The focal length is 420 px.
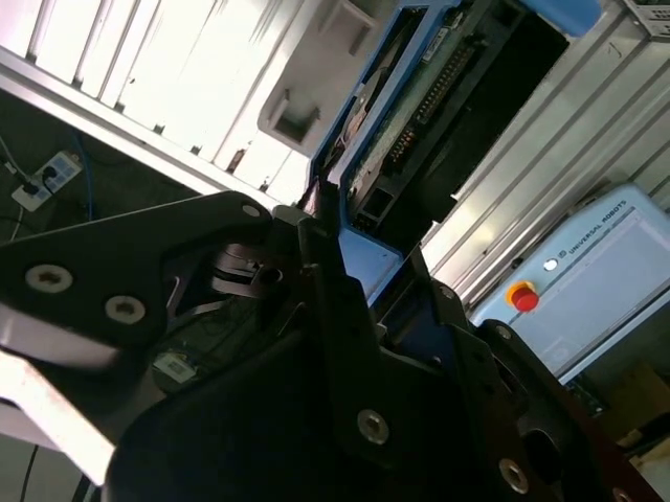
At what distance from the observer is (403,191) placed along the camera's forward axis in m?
0.127

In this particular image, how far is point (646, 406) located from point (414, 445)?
2.333 m

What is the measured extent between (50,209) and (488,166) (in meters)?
1.343

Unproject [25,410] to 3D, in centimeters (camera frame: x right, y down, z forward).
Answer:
(-5.1, 2.7, 6.7)

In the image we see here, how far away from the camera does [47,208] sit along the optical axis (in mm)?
1285

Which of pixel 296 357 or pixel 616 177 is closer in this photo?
pixel 296 357

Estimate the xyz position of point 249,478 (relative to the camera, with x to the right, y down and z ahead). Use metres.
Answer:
(-0.012, 0.033, 0.058)

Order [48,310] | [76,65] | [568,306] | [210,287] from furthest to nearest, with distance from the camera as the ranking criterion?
1. [568,306]
2. [76,65]
3. [210,287]
4. [48,310]

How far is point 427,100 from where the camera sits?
11.9 centimetres

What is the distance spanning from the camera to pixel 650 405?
1.820 m

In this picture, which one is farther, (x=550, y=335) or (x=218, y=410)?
(x=550, y=335)

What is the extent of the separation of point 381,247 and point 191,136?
35.2cm

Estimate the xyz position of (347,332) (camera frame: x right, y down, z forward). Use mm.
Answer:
(3, 17, 84)

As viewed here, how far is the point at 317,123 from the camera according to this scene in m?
0.413

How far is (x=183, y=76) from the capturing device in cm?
39.2

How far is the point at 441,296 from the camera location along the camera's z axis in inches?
4.90

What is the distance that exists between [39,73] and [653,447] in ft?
7.884

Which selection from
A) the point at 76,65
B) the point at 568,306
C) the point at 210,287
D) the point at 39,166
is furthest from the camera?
the point at 39,166

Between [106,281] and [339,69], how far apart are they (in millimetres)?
365

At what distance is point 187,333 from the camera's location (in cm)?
160.1

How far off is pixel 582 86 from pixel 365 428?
48.3cm

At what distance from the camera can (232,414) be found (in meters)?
0.065

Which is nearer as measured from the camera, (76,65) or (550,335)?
(76,65)
